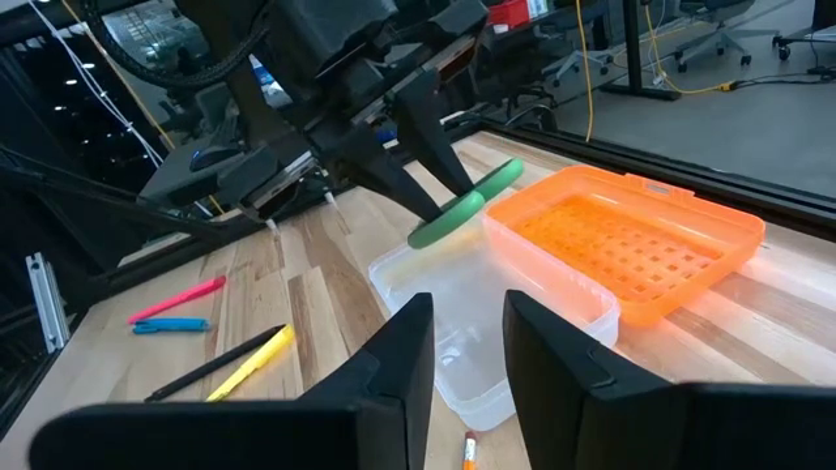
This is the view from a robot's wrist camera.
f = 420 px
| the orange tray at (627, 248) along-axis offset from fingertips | 250 millimetres |
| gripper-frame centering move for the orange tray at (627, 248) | right by 168 millimetres and down by 87 millimetres |
